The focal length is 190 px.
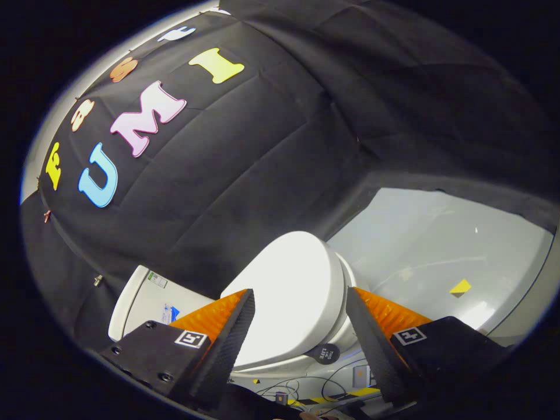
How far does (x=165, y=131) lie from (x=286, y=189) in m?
0.625

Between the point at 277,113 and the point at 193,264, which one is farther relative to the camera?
the point at 193,264

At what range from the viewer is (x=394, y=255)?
0.525 m

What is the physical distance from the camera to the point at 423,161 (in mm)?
604

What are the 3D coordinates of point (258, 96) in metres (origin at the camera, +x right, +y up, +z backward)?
(-0.104, 0.537, -0.658)

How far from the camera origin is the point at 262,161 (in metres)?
0.781

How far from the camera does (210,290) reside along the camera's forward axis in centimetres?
103.5

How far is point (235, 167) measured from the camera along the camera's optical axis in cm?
76.7

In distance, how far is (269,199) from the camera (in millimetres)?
861

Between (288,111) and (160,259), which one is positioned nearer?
(288,111)

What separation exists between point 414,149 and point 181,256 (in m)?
1.231

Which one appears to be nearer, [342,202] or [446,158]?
[446,158]

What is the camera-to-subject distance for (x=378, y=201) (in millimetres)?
729

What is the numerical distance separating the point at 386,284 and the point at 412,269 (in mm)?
97

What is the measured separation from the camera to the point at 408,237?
523 mm

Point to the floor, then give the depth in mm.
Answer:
[436,251], 406 mm

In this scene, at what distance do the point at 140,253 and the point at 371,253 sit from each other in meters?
1.126

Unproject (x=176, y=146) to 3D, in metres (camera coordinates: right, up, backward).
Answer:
(-0.436, 0.303, -0.670)
